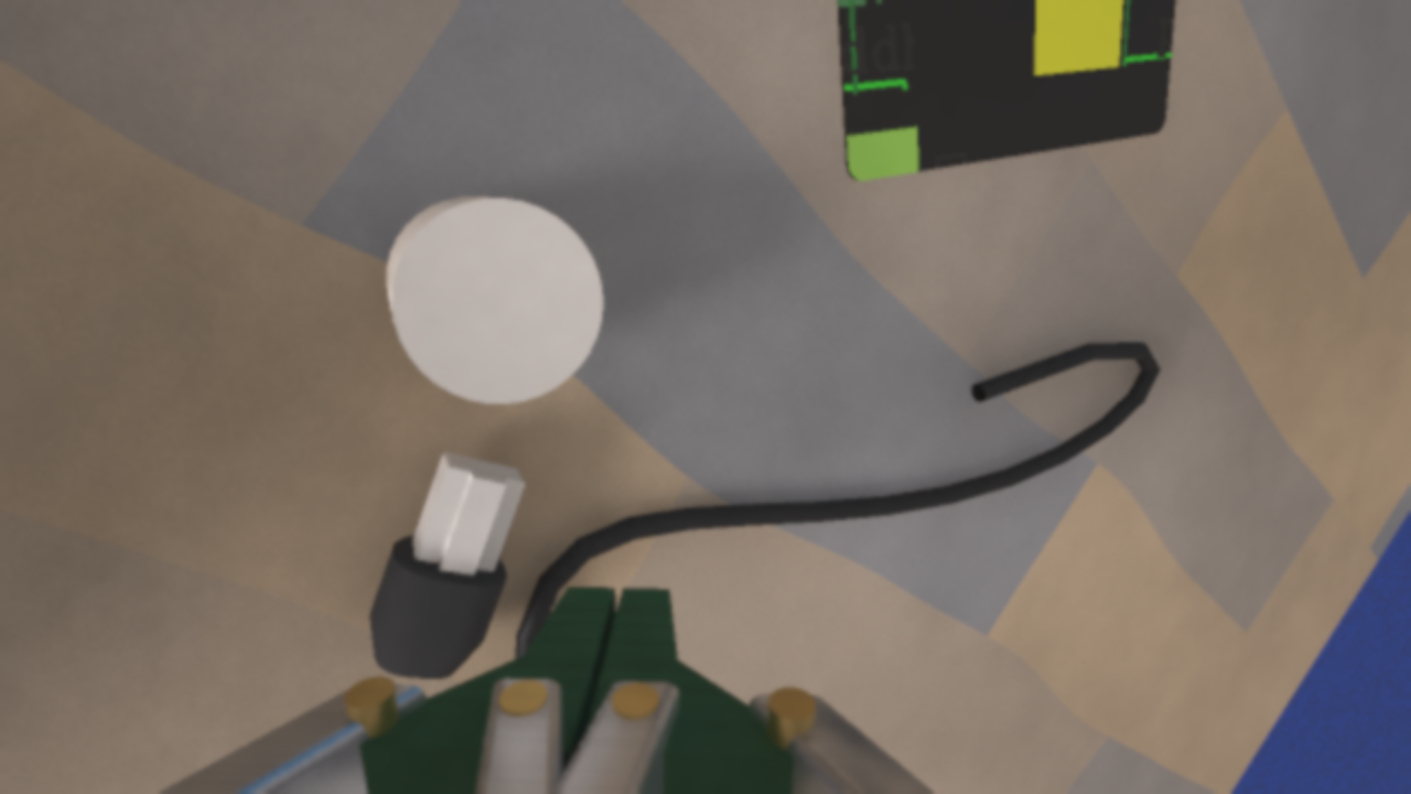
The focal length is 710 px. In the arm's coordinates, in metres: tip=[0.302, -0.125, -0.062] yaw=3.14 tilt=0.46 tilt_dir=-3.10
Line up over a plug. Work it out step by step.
Plug: at (446, 572)
Where the gripper would land: (561, 524)
Error right in the picture ≈ -0.020 m
Error up in the picture ≈ 0.002 m
Picture right, in the arm's axes = (cos(yaw), sin(yaw)) = (cos(3.14), sin(3.14)) = (-1.000, 0.002)
Picture up, in the arm's axes = (-sin(yaw), cos(yaw)) = (-0.002, -1.000)
Move = error right × picture right + error up × picture up = -0.020 × (-1.000, 0.002) + 0.002 × (-0.002, -1.000) = (0.020, -0.002) m
New position = tip + move = (0.302, -0.125) + (0.020, -0.002) = (0.322, -0.127) m
Length of the move = √(0.020² + (-0.002)²) = 0.02010 m
Lined up before the move (within 0.02 m)? 0.02010 ≥ 0.02, so no
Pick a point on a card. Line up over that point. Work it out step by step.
Card: at (997, 78)
Where the gripper would land: (561, 524)
Error right in the picture ≈ 0.089 m
Error up in the picture ≈ 0.077 m
Picture right, in the arm's axes = (cos(yaw), sin(yaw)) = (cos(3.14), sin(3.14)) = (-1.000, 0.002)
Picture up, in the arm's axes = (-sin(yaw), cos(yaw)) = (-0.002, -1.000)
Move = error right × picture right + error up × picture up = 0.089 × (-1.000, 0.002) + 0.077 × (-0.002, -1.000) = (-0.089, -0.077) m
New position = tip + move = (0.302, -0.125) + (-0.089, -0.077) = (0.213, -0.202) m
Length of the move = √((-0.089)² + (-0.077)²) = 0.118 m
Lined up before the move (within 0.02 m)? 0.118 ≥ 0.02, so no
